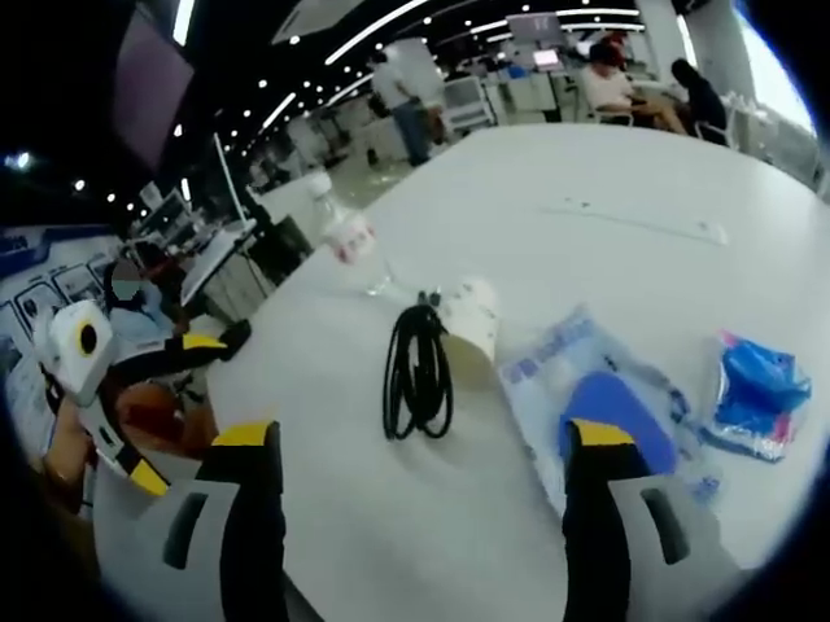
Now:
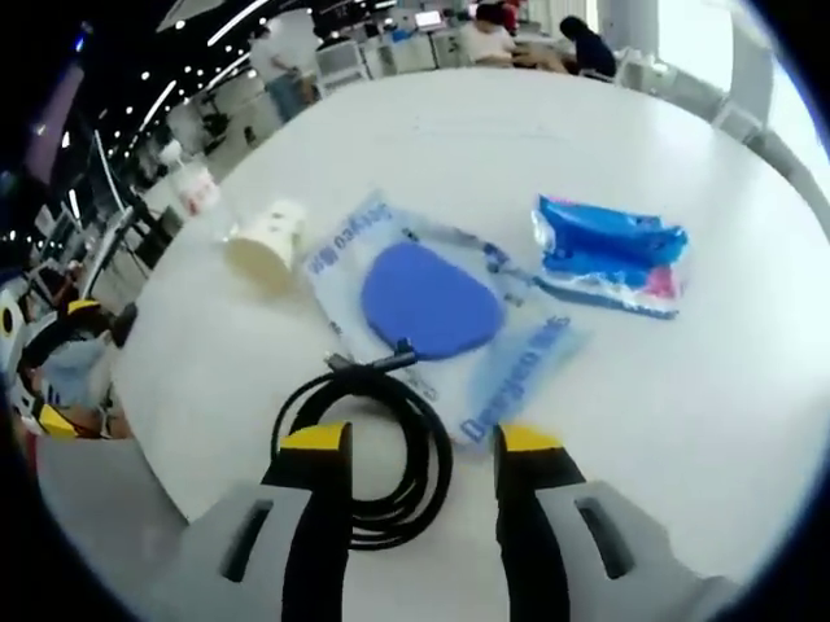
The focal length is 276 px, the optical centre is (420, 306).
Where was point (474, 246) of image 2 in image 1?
[662, 388]
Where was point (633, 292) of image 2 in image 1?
[762, 440]
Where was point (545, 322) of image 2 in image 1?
[702, 479]
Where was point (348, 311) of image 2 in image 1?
[543, 436]
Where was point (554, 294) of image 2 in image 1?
[711, 443]
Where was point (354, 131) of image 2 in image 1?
[516, 192]
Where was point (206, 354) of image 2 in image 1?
[351, 429]
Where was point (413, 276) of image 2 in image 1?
[613, 415]
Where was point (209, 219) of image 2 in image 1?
[359, 269]
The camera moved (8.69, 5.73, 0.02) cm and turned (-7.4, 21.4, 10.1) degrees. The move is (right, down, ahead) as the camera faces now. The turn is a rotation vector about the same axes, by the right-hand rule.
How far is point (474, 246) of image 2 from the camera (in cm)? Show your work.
In image 1: (662, 388)
Lens distortion: too large to triangulate
Depth ≈ 20.9 cm
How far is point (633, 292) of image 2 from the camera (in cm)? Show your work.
In image 1: (762, 440)
Lens distortion: too large to triangulate
Depth ≈ 16.3 cm
